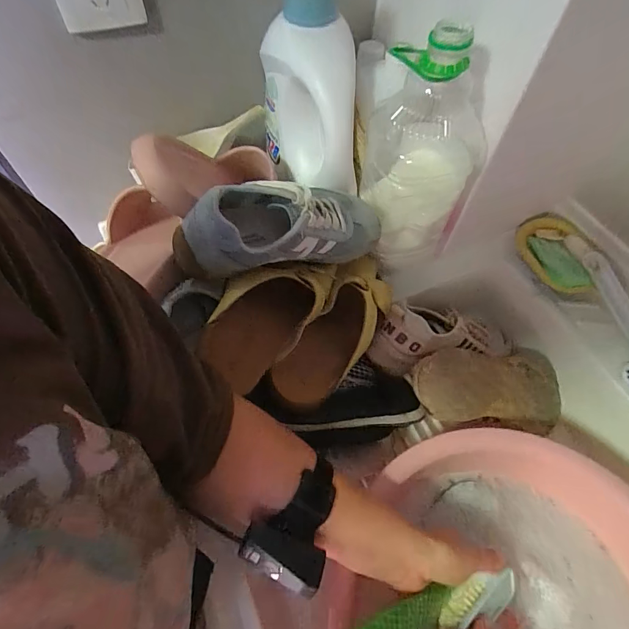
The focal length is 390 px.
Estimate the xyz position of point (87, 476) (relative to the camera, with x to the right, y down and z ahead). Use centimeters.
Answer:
(-11.2, 8.0, 18.4)

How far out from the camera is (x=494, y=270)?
0.614 m

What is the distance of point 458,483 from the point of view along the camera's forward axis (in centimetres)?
48.7

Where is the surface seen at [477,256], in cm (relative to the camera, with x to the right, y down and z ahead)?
(25.1, -8.9, 61.5)

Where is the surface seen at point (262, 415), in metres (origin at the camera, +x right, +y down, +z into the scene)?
(-0.050, 0.097, 0.367)

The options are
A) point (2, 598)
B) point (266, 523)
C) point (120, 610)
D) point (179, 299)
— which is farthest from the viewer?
point (179, 299)

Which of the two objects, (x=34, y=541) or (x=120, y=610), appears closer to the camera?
(x=34, y=541)

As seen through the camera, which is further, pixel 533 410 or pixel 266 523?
pixel 533 410

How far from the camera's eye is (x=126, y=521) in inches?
7.84

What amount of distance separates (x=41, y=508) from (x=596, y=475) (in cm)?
53.0

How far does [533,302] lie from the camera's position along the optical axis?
2.000 feet

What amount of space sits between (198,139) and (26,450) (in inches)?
19.42

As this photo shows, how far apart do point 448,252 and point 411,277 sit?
0.232 ft

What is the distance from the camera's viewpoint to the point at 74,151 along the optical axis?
57.9 cm

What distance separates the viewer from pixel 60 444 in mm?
171

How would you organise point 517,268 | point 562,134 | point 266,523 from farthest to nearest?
1. point 517,268
2. point 562,134
3. point 266,523

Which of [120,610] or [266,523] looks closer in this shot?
[120,610]

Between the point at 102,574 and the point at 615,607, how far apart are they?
0.522 metres

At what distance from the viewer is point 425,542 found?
0.369 m

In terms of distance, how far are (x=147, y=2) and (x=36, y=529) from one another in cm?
55.1

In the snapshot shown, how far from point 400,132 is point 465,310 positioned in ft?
1.046

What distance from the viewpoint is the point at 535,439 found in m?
0.458

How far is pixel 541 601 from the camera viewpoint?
424 millimetres
